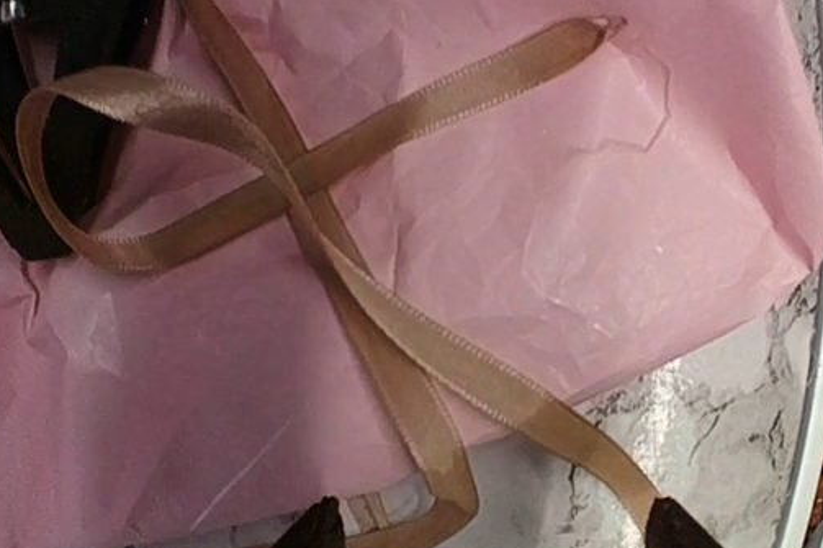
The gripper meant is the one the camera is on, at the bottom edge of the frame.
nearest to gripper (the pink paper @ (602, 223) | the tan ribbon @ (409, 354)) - the tan ribbon
